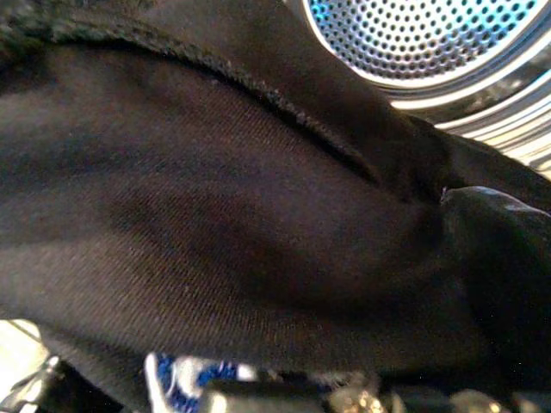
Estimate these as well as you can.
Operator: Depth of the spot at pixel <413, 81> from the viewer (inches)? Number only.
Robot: 18.5
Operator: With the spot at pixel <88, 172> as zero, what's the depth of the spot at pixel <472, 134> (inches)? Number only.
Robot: 14.3
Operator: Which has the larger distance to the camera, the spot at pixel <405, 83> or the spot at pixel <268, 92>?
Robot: spot at pixel <405, 83>
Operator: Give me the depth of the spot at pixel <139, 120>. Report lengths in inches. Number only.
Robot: 2.5
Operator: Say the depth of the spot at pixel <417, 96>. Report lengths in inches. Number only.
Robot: 18.5
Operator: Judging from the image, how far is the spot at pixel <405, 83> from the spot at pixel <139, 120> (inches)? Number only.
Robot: 19.1
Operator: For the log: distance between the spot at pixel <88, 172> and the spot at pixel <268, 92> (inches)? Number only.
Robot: 1.4
